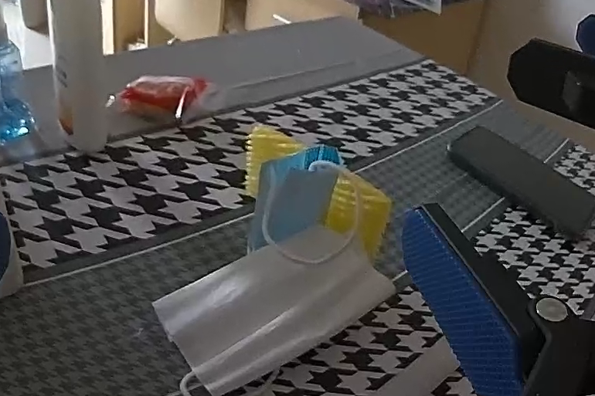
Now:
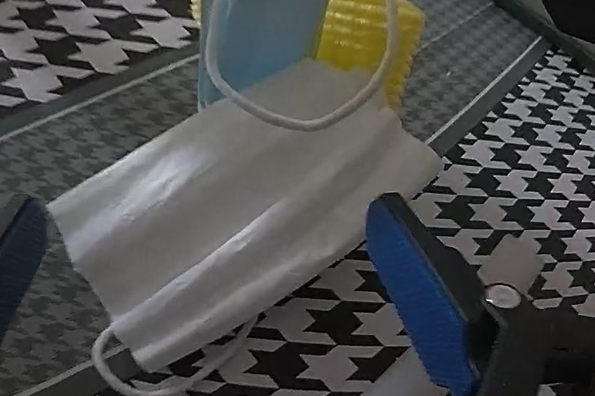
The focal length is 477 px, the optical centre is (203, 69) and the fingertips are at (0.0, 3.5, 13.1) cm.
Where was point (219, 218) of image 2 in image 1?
[259, 314]
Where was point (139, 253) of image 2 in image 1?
[210, 332]
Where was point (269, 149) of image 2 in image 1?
[290, 276]
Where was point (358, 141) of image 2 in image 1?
[342, 273]
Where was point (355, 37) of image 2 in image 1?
[348, 211]
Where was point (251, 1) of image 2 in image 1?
[288, 194]
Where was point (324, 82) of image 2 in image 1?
[327, 238]
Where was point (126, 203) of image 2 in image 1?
[203, 304]
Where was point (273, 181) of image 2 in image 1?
[291, 294]
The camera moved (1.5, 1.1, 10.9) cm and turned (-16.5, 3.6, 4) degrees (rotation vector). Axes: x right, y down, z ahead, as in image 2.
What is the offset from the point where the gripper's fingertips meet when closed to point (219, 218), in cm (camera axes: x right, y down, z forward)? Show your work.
Same point in image 1: (259, 314)
Lens distortion: too large to triangulate
Estimated depth ~ 12.9 cm
Right of the camera ~ 0.4 cm
Down from the camera ~ 4.2 cm
Offset = (right, down, depth) - fingertips = (0.4, 4.2, 12.9) - (0.0, 3.5, 13.1) = (0.4, 0.7, -0.2) cm
Between the fingers? yes
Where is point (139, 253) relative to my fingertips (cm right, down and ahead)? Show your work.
Same point in image 1: (210, 332)
Lens distortion: too large to triangulate
Estimated depth ~ 13.0 cm
Right of the camera ~ -1.9 cm
Down from the camera ~ 5.3 cm
Offset = (right, down, depth) - fingertips = (-1.9, 5.3, 13.0) - (0.0, 3.5, 13.1) = (-1.9, 1.8, -0.1) cm
Between the fingers? maybe
